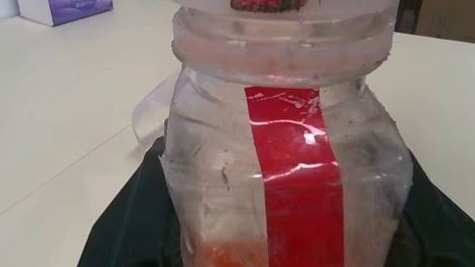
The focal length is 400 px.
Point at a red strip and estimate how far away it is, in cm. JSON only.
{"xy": [303, 188], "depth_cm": 5.8}
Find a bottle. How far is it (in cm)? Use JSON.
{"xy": [287, 162], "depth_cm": 6.0}
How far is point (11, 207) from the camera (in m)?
0.270
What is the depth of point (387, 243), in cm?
6.5
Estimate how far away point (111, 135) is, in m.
0.349
